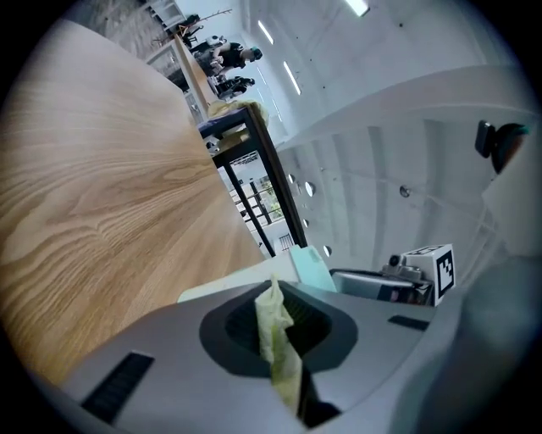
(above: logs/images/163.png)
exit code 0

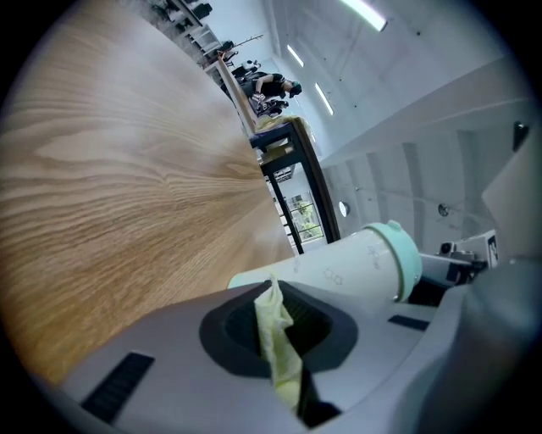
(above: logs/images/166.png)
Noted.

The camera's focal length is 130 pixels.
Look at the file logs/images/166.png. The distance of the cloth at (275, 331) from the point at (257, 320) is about 0.6 in.
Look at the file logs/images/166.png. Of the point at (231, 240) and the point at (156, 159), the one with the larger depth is the point at (231, 240).
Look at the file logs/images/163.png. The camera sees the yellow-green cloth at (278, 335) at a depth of 3.0 in.
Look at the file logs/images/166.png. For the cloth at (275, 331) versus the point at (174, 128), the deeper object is the point at (174, 128).
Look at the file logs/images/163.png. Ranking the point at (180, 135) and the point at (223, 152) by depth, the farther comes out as the point at (223, 152).
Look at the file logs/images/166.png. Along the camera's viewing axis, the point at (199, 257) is 4.3 in out.
